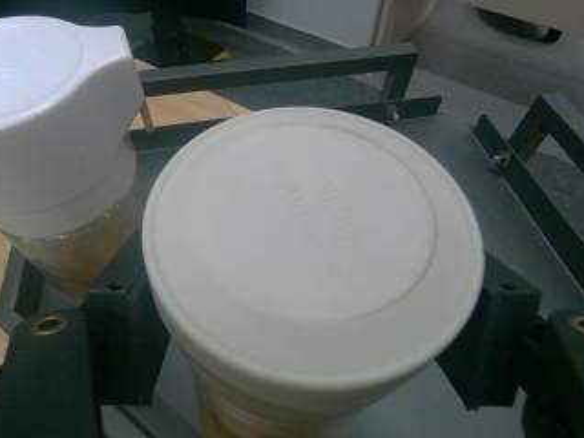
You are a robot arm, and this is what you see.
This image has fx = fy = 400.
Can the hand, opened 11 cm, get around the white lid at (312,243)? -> Yep
